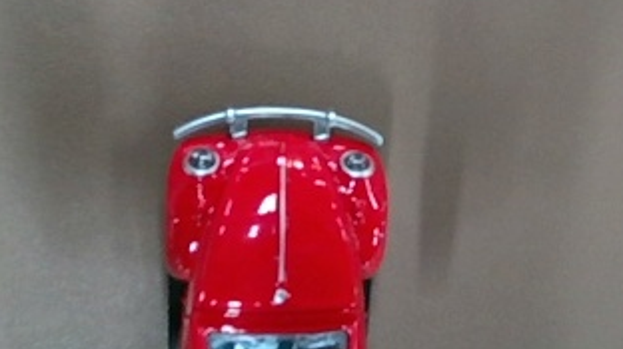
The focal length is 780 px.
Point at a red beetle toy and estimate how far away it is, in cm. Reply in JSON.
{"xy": [278, 206], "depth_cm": 14.7}
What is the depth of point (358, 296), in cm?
14.9
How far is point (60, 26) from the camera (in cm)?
15.5
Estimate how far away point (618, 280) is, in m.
0.189
